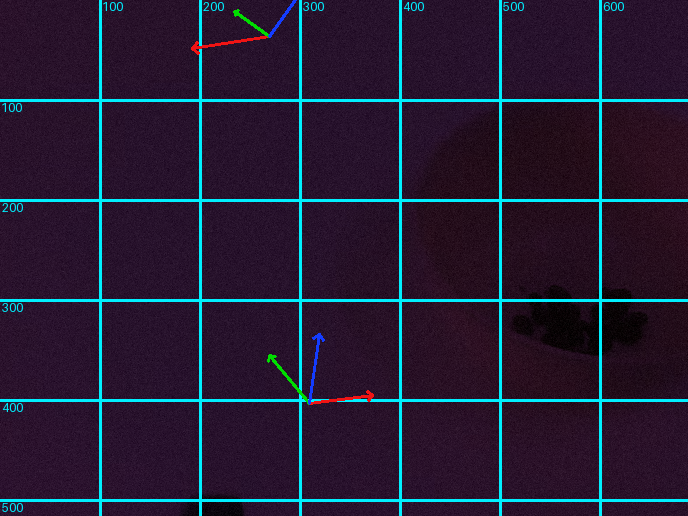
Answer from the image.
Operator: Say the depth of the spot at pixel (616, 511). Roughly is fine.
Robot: ~0.44 meters
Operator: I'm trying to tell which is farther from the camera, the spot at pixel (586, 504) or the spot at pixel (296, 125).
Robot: The spot at pixel (296, 125)
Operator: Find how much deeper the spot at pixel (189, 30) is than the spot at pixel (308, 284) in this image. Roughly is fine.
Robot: ~0.12 meters
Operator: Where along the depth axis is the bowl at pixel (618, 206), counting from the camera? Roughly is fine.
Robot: ~0.51 meters
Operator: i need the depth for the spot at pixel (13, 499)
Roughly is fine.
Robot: ~0.43 meters
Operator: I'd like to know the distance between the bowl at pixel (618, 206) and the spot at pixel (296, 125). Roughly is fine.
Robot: ~0.17 meters
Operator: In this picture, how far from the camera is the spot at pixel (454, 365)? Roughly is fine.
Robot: ~0.48 meters
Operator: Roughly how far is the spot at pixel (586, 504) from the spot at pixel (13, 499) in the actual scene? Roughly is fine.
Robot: ~0.23 meters
